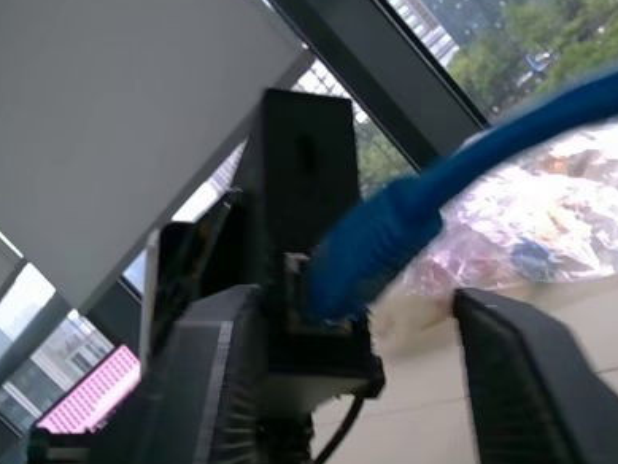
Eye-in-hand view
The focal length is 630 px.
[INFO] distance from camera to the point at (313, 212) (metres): 0.133
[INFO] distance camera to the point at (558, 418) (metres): 0.064
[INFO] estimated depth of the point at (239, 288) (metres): 0.094
